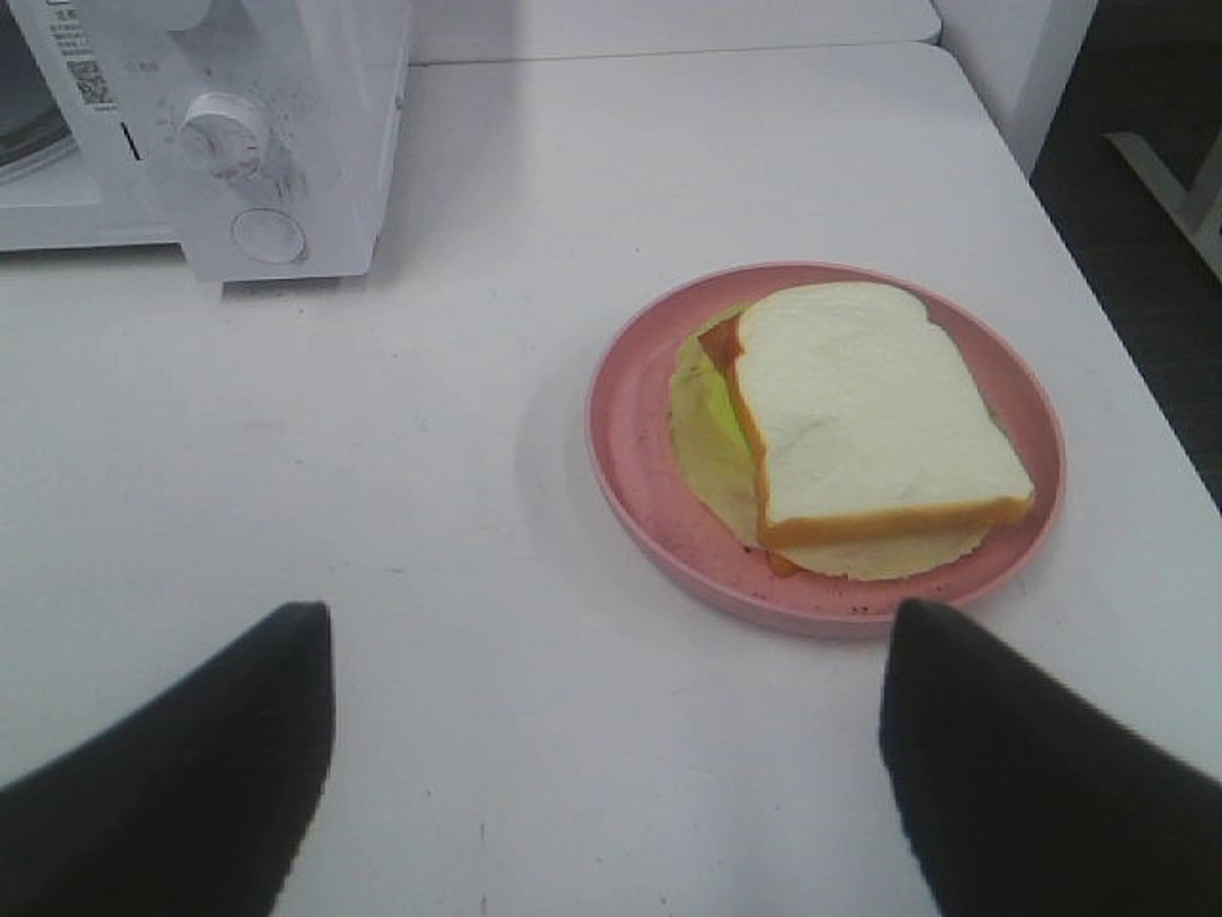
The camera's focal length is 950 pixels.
If the image were rotated 180 degrees, which side would the round button near x=270, y=237 be on, left or right?
Answer:
right
Which would be harder to squeeze onto a nearly full shelf, the white sliced-bread sandwich or the round button near x=270, y=237?
Answer:
the white sliced-bread sandwich
When carrying the white sliced-bread sandwich past obstacles, does the arm need more clearance than with the round button near x=270, y=237?
Answer:
yes
If the white sliced-bread sandwich were packed so it is in the same image column as the round button near x=270, y=237, would that mean pushing it left?
Answer:
yes
